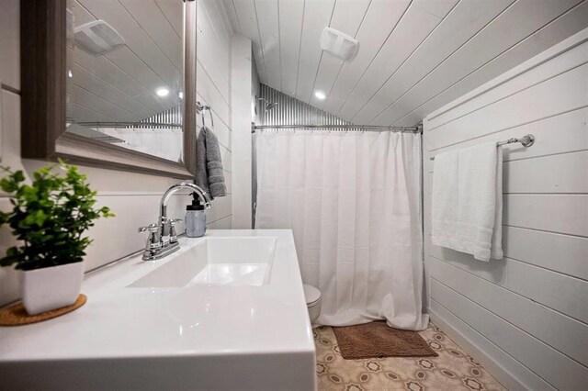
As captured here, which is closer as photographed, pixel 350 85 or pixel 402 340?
pixel 402 340

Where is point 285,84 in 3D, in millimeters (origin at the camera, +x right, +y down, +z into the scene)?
(-97, -1227, 2451)

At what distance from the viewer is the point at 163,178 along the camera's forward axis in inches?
33.4

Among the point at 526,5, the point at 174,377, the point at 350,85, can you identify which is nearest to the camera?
the point at 174,377

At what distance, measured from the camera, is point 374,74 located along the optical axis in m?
1.56

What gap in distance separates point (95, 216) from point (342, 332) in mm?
1710

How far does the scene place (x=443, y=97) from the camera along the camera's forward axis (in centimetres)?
148

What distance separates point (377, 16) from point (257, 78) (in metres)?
1.51

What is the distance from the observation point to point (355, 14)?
1.19 meters

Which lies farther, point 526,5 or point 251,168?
point 251,168

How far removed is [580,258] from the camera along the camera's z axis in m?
0.89

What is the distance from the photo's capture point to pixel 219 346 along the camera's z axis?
268 mm

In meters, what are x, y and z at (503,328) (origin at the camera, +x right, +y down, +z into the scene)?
(1.13, 0.72, 1.20)

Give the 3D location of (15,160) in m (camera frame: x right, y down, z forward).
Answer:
(-0.50, -0.06, 0.39)

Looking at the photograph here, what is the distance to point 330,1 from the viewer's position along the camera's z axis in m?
1.18

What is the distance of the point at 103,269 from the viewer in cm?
57

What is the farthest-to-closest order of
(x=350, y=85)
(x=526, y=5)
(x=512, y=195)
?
(x=350, y=85), (x=512, y=195), (x=526, y=5)

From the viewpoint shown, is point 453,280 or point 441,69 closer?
point 441,69

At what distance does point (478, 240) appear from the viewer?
1231mm

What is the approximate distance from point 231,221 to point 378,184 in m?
1.19

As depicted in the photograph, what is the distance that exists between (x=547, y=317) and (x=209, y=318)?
1489 millimetres

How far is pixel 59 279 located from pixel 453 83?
1841mm

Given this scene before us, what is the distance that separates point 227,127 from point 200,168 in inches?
26.0
